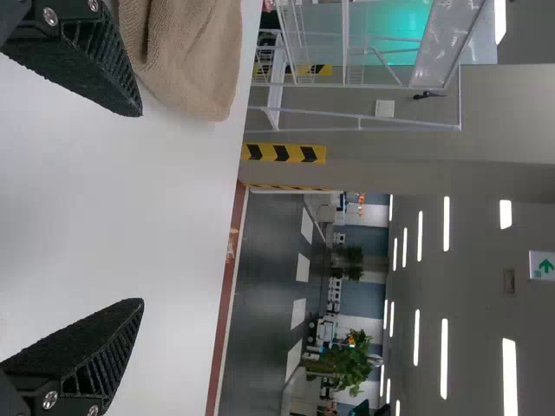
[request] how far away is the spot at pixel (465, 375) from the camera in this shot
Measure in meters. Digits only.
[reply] 4.71
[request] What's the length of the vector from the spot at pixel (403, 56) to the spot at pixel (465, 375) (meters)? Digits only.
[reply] 4.52
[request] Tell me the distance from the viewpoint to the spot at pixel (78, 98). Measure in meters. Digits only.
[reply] 0.26
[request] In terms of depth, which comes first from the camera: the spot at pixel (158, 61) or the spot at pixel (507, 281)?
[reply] spot at pixel (158, 61)
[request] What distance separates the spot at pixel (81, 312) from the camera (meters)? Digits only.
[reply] 0.27
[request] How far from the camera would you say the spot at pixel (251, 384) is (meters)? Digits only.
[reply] 3.87
